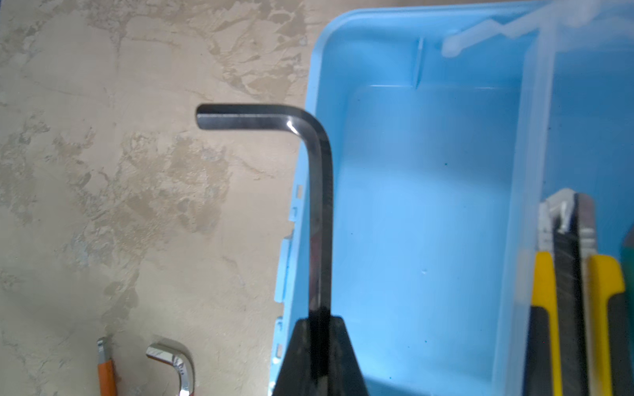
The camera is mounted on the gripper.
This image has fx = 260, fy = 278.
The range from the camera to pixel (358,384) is 2.6 inches.
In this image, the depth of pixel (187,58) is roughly 10.4 inches.
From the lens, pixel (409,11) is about 5.1 inches away.
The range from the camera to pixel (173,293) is 10.2 inches.
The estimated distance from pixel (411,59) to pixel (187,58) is 8.8 inches.
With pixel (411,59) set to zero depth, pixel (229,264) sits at 3.1 inches.
